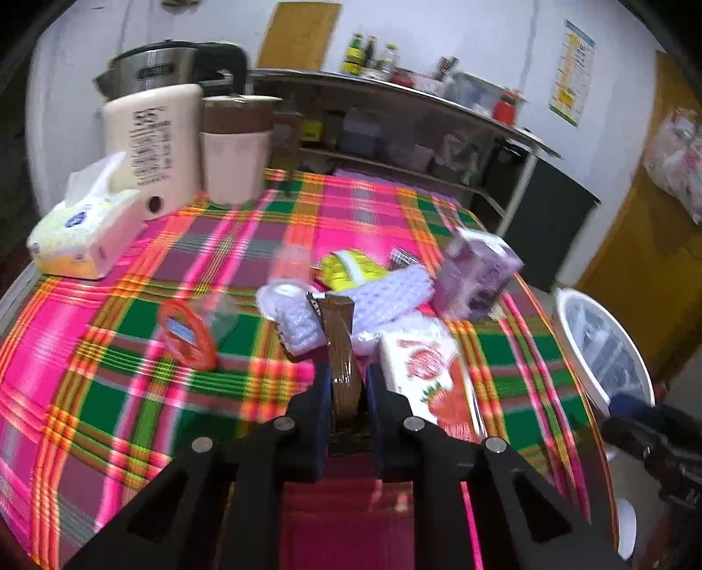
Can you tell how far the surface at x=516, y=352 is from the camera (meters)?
0.202 meters.

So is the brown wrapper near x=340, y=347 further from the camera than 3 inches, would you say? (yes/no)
Yes.

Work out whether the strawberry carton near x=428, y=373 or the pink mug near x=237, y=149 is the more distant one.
The pink mug.

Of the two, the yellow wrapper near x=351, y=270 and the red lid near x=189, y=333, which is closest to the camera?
The red lid.

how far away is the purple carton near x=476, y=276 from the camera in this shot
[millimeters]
185 millimeters.

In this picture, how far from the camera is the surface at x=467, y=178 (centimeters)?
102.7 centimeters.

